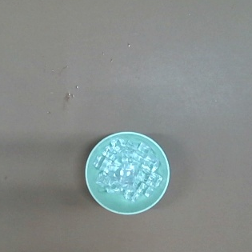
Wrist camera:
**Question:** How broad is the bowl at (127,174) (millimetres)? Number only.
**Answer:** 136

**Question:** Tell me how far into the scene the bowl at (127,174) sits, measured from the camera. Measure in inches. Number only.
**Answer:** 20.4

